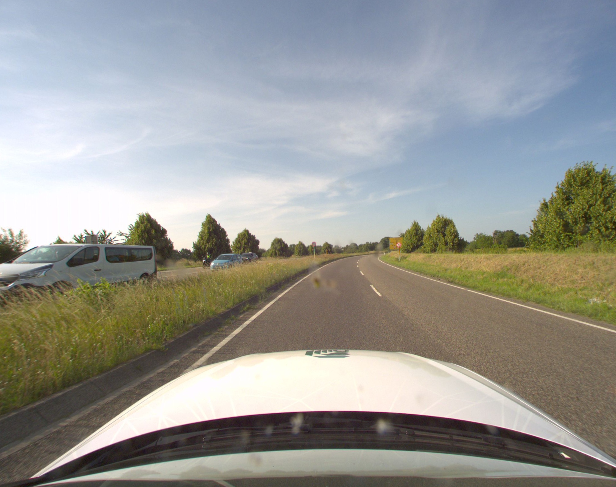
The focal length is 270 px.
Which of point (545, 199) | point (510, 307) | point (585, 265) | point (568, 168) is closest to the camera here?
point (510, 307)

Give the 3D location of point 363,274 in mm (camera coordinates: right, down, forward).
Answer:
(3737, 2100, 17806)

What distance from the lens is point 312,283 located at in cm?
1337

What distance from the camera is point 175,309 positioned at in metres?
5.80

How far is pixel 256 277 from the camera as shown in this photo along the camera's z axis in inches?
460

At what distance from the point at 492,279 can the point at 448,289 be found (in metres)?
2.84

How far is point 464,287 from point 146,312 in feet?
37.7

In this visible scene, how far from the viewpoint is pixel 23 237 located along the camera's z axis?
39.7 meters

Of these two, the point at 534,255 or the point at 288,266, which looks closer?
the point at 534,255

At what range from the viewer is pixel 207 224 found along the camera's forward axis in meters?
53.6

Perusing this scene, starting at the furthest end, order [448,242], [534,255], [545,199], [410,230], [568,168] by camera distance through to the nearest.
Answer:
1. [410,230]
2. [448,242]
3. [545,199]
4. [568,168]
5. [534,255]

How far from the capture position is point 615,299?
21.2 feet

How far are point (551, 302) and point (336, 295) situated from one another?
248 inches

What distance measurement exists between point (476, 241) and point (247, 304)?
80323 mm

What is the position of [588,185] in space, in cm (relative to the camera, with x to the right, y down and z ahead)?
(1672, -342, 1503)

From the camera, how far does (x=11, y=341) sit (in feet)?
11.3

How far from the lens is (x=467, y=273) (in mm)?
14218

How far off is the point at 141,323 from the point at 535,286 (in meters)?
11.9

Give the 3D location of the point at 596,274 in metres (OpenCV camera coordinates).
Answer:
(9.14, 0.96, 7.94)

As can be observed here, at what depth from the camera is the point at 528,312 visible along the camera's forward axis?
6.39 m

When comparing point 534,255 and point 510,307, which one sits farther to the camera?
point 534,255

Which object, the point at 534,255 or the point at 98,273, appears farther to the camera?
the point at 534,255

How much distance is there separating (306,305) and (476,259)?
12872 mm
